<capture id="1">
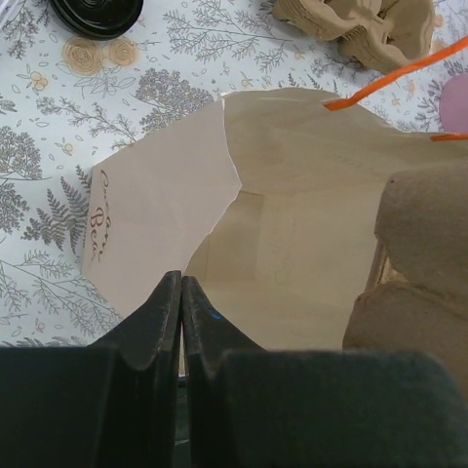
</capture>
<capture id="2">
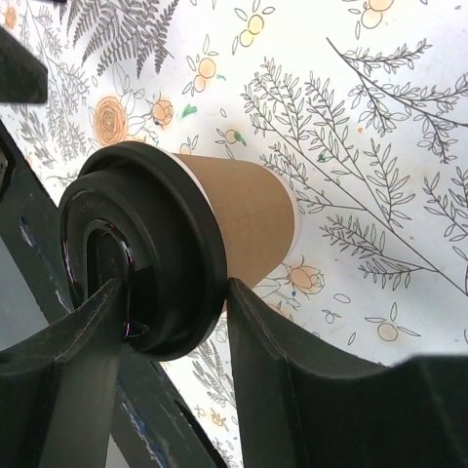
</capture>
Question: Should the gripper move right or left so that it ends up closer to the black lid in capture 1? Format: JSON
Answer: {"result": "left"}

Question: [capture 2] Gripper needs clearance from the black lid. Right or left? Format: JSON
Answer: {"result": "right"}

